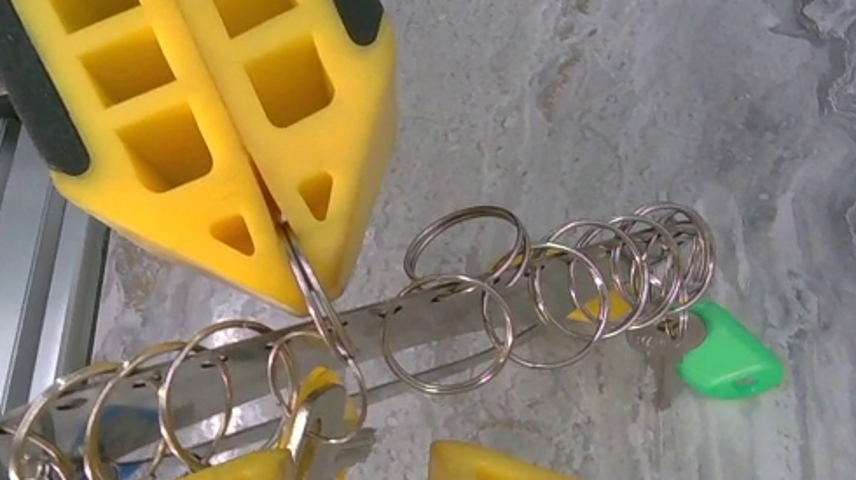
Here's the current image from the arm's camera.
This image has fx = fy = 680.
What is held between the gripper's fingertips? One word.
Ring
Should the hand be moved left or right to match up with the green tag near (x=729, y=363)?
right
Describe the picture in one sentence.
A yellow gripper pinches a metal ring beside a chain of linked rings with keys, lying along a metal strip on a grey marbled surface.
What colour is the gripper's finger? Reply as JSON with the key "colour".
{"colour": "yellow"}
